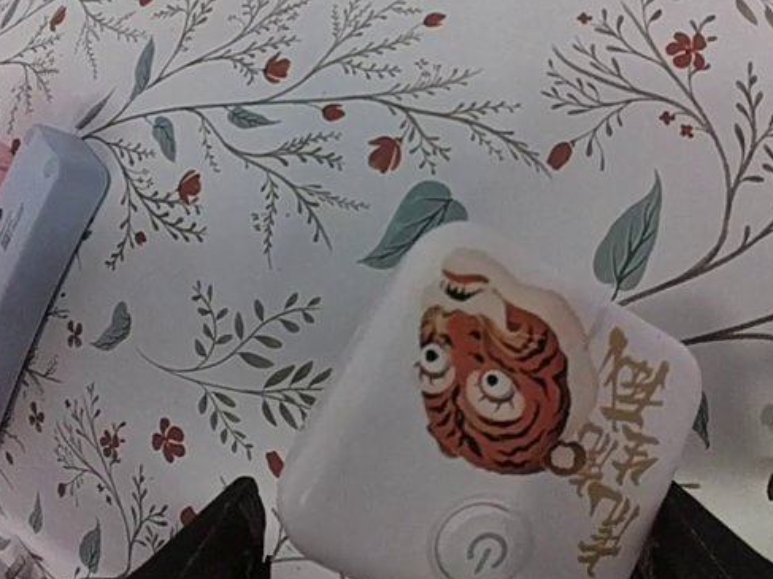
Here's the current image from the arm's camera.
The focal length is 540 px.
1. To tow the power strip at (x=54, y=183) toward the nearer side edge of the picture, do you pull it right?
no
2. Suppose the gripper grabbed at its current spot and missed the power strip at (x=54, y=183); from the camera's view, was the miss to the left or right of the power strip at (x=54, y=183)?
right
